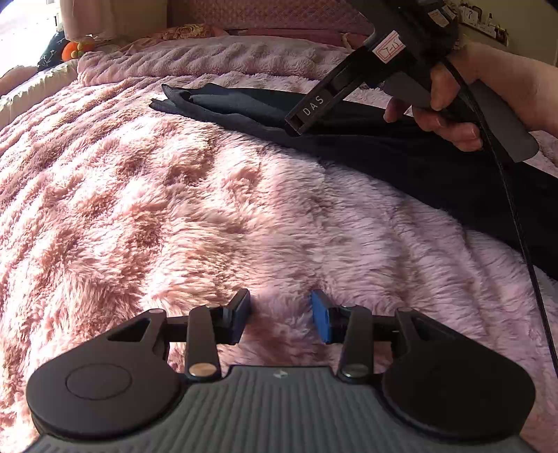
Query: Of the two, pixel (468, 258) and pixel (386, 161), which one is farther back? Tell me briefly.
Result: Pixel (386, 161).
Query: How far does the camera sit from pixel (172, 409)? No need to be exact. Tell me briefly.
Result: Depth: 44 mm.
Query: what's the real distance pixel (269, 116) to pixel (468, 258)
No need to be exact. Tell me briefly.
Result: Straight line: 266 mm.
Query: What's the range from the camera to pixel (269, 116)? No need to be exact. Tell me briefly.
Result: 298 mm or so.
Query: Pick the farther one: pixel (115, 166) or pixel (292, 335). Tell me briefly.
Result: Pixel (115, 166) is more distant.
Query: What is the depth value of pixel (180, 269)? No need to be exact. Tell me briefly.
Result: About 163 mm.
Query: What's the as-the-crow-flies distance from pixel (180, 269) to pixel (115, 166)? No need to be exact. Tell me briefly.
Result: About 170 mm.
